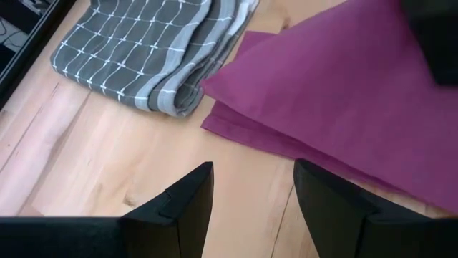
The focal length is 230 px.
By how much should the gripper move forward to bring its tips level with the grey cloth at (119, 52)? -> About 20.6 cm.
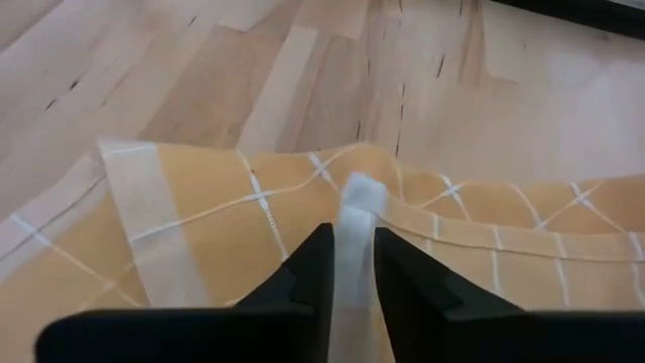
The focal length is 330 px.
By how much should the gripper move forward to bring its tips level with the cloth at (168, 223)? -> About 1.6 cm.
